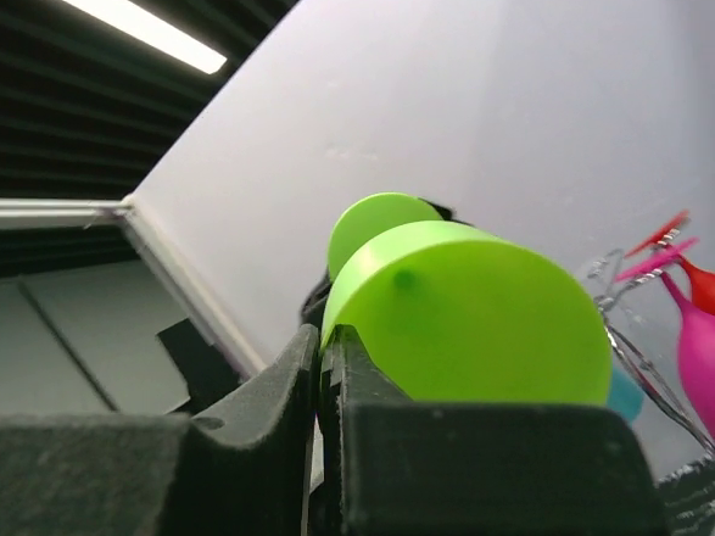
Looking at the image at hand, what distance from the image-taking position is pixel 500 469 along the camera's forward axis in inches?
1.24

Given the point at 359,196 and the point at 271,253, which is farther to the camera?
the point at 271,253

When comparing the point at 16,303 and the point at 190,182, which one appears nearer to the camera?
the point at 190,182

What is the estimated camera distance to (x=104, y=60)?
2.435 metres

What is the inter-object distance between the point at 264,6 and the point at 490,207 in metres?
2.341

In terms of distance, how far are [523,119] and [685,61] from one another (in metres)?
0.219

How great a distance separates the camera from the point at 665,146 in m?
0.680

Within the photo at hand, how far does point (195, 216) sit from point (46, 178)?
245.4 centimetres

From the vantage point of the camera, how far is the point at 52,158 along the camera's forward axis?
8.880 feet

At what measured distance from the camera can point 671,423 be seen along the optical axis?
692mm

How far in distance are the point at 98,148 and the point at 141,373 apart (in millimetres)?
1632

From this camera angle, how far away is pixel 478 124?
29.49 inches

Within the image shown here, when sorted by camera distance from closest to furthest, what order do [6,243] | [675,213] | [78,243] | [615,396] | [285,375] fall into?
[285,375] → [615,396] → [675,213] → [6,243] → [78,243]

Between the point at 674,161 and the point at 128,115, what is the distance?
295.5 cm

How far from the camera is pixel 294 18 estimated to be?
0.811 m

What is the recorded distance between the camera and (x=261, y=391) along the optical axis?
0.289 feet

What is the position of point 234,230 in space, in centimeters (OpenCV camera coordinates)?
(-22.9, -6.9, 89.2)

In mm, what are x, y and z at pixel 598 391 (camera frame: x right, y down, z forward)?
(80, 41, 158)

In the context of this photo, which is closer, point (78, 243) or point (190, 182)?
point (190, 182)

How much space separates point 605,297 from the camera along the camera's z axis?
71.8 cm

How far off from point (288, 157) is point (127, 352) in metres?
3.242

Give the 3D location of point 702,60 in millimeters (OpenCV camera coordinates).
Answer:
(469, -282, 658)

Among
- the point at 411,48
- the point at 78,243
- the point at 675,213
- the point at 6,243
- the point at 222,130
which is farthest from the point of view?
the point at 78,243
